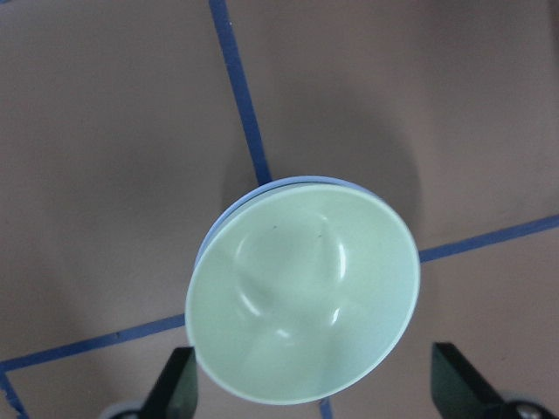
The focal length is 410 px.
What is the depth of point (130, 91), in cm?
26.0
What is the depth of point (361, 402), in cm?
34.2
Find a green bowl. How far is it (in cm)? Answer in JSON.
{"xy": [301, 297], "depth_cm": 29.5}
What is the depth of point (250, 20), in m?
0.250
